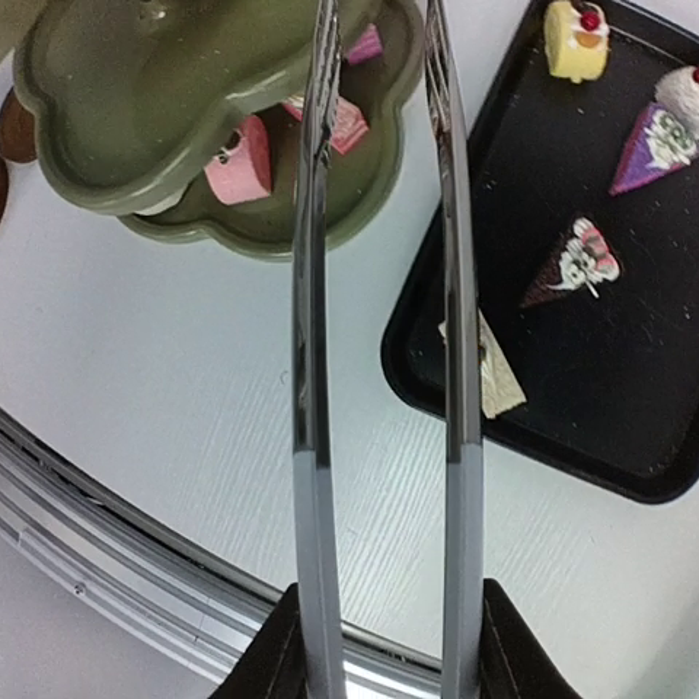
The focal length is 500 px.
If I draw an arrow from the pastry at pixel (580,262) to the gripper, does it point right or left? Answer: left
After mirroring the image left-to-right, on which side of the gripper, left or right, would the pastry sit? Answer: left
